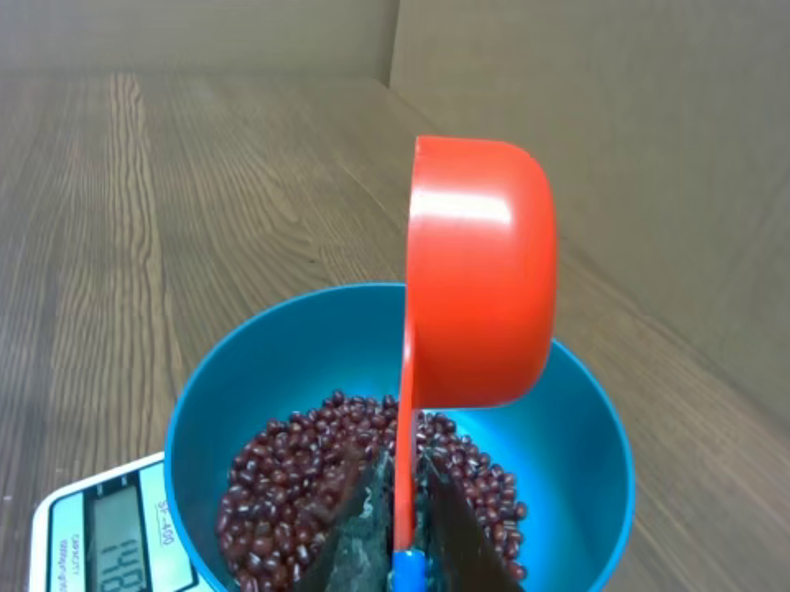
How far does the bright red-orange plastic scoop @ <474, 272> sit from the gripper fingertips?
0.040 m in a straight line.
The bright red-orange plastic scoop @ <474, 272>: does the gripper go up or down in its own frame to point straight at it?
Go up.
